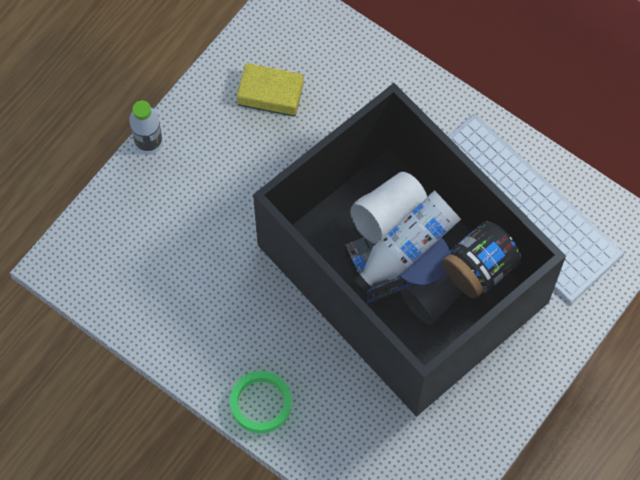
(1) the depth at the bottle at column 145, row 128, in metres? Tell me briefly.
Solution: Somewhere near 2.92 metres.
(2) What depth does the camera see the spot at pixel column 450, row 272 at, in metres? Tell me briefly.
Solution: Looks like 2.78 metres.
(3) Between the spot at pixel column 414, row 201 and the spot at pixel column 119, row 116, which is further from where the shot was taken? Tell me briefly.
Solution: The spot at pixel column 119, row 116 lies farther out.
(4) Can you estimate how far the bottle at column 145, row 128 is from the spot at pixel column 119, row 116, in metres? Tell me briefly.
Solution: I get 0.89 metres.
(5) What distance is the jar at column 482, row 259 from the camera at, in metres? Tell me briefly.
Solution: Somewhere near 2.73 metres.
